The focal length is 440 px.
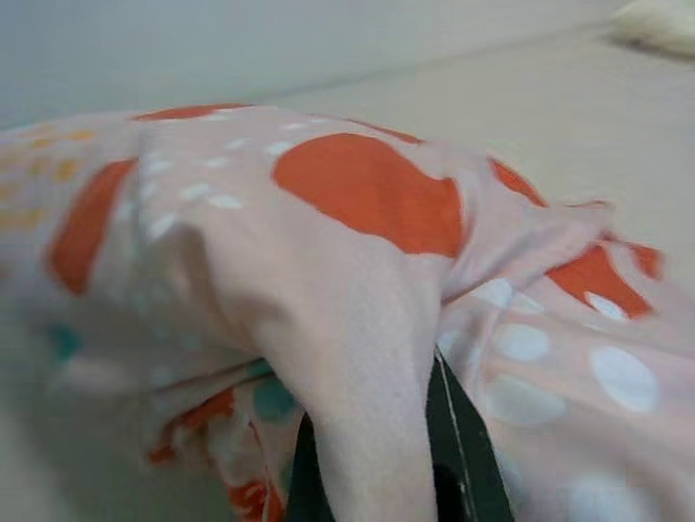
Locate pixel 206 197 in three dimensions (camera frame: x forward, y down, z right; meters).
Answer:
(0.101, -0.014, -0.033)

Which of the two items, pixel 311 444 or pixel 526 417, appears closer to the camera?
pixel 311 444

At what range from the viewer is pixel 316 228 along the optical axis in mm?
88

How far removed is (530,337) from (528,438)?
28 mm

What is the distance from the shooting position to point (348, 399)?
0.208 ft

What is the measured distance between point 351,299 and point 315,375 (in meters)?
0.014

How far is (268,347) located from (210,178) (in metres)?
0.057

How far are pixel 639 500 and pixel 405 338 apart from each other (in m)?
0.051

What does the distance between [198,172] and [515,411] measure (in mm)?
95

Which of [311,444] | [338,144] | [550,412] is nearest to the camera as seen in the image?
[311,444]

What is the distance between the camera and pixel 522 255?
0.442ft

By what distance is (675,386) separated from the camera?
95 mm

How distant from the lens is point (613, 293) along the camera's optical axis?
14.9 cm

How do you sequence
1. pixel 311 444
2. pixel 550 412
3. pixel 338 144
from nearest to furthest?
pixel 311 444 → pixel 550 412 → pixel 338 144

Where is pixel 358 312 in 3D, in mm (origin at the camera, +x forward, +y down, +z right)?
(71, 8, 2)

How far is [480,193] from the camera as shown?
14.0 cm

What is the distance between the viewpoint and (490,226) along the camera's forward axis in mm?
132

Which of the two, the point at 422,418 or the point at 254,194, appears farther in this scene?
the point at 254,194

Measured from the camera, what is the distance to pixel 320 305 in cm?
7.2

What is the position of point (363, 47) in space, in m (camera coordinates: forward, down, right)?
(0.864, -0.417, 0.028)

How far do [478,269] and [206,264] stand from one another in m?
0.070

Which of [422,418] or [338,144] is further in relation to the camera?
[338,144]

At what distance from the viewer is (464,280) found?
11.4 centimetres
